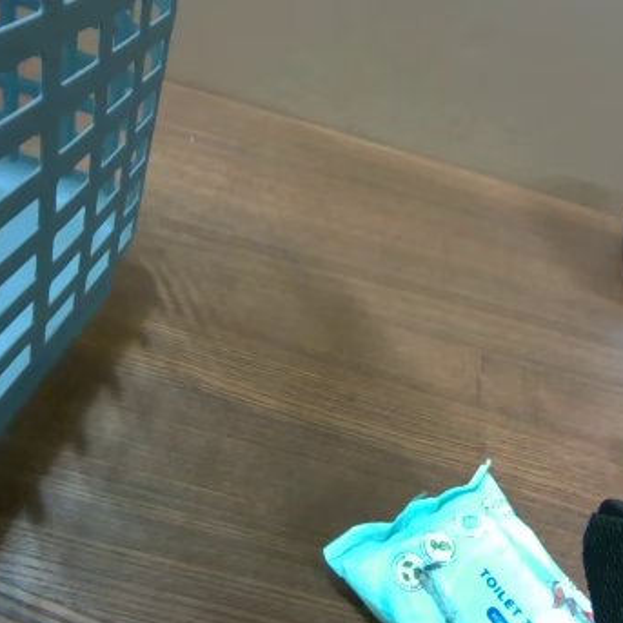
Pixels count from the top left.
**Question:** How far across, left or right, is the packet located at column 453, row 573 from the jaws?
**Answer:** 6.3 cm to the right.

**Question:** To get the packet located at column 453, row 573 straight ahead of the gripper, up or down in its camera view?
**Answer:** Down.

**Question:** remaining fingertip advance to the packet located at column 453, row 573?
**Answer:** About 8.7 cm.

